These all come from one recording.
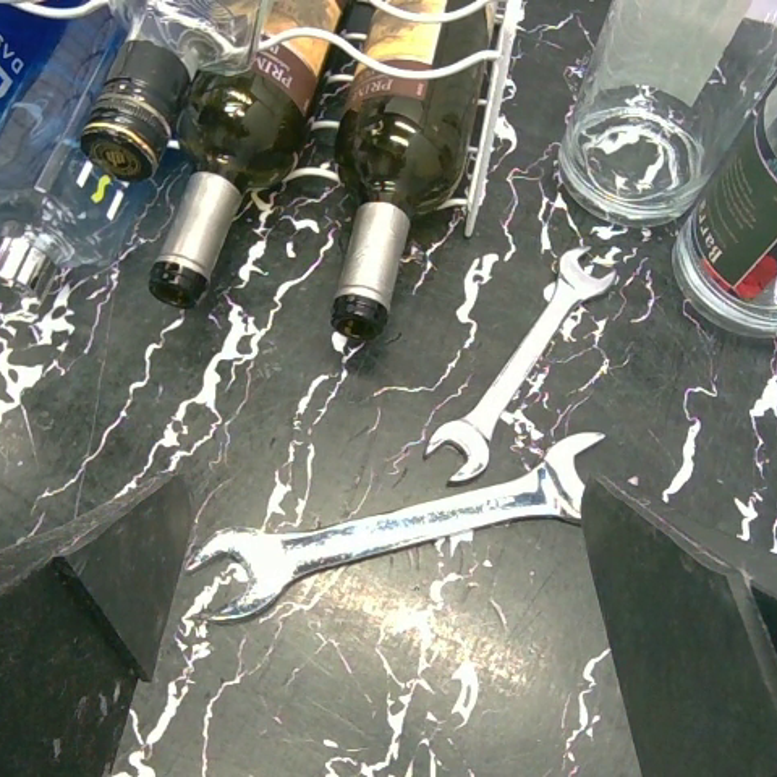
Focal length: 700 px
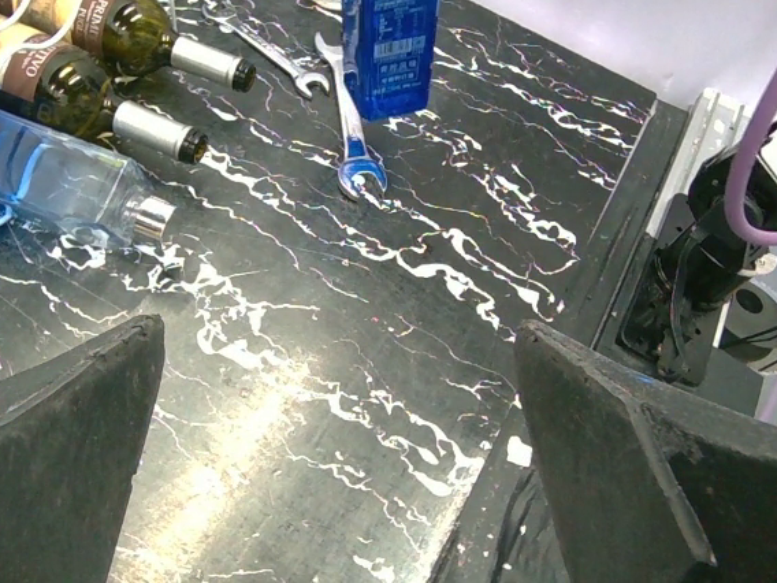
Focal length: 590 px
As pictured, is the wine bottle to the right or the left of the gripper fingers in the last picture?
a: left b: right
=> a
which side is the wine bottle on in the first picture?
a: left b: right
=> a
